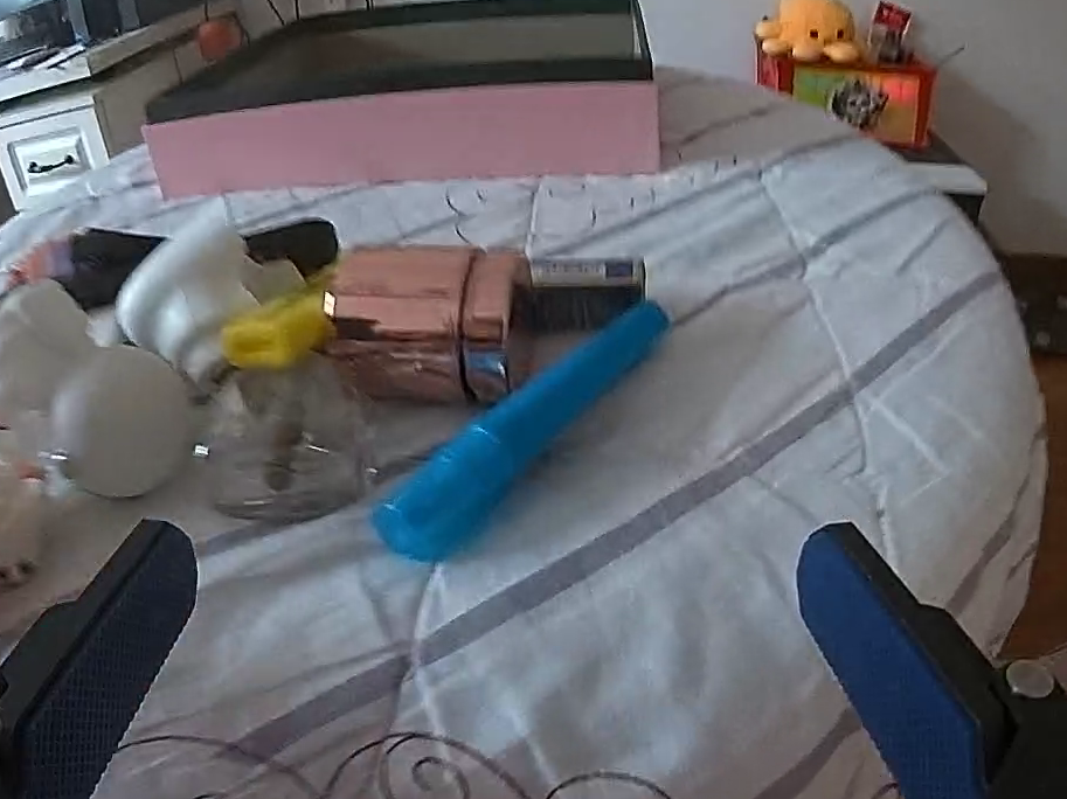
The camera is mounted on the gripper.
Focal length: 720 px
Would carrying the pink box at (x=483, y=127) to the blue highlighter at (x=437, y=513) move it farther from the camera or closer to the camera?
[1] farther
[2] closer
2
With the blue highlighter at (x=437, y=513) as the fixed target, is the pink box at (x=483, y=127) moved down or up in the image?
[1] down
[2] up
1
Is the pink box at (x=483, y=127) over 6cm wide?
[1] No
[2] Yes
1
